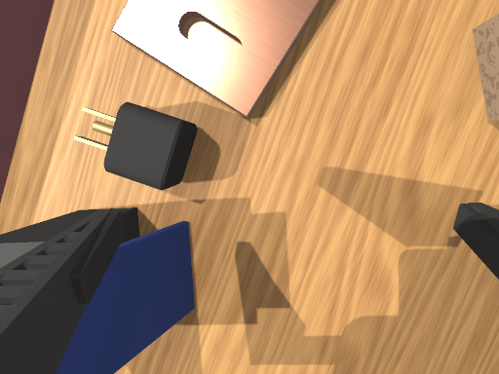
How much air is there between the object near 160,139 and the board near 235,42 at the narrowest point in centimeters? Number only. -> 1.5
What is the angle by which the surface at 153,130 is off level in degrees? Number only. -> 1
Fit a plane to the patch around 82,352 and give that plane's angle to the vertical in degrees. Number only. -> 18
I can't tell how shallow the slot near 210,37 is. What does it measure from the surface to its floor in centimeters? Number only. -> 0.8
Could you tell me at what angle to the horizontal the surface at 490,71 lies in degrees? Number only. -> 90
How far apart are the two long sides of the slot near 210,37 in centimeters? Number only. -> 1.2
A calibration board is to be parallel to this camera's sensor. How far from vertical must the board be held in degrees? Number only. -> 82
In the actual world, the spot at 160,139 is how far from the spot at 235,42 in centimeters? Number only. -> 5.9
